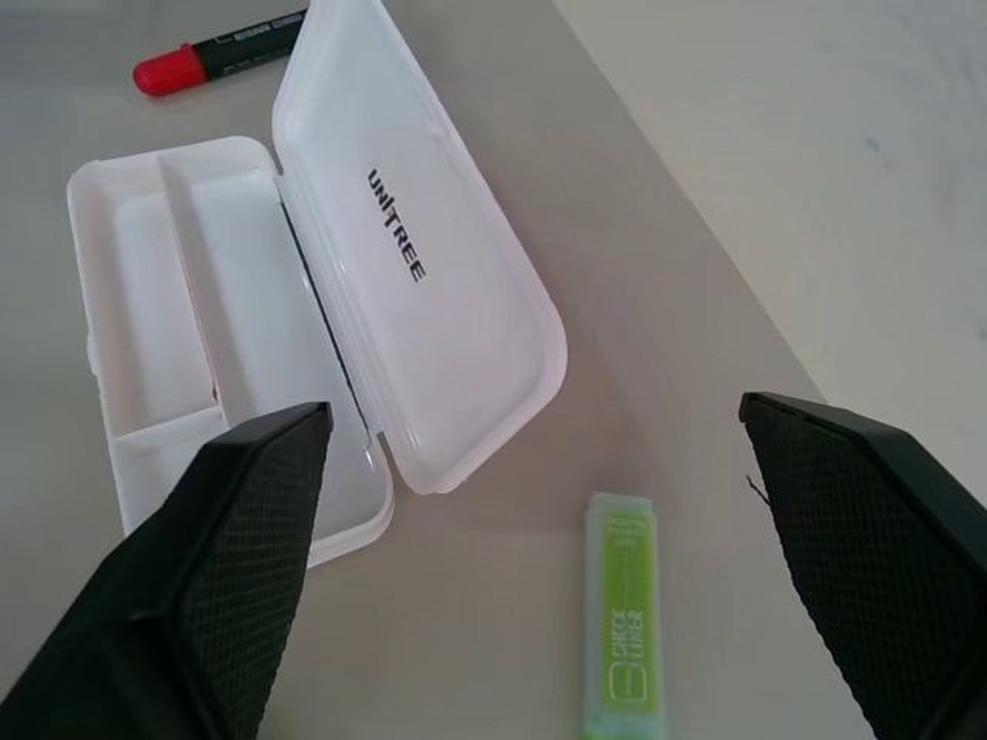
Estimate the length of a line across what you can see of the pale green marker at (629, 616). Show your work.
Actual size ≈ 2.5 cm
Edges: (583, 616), (659, 616)
Size in the image = 659 - 583 = 76 px
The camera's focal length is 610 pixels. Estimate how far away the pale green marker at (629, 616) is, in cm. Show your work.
Depth = focal length × actual size / size in the image = 610 × 2.5 / 76 = 20.1 cm
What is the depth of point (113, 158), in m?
0.29
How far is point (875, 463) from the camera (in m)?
0.07
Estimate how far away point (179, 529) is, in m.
0.06
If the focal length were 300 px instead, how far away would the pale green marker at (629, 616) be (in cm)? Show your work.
Depth = focal length × actual size / size in the image = 300 × 2.5 / 76 = 9.9 cm
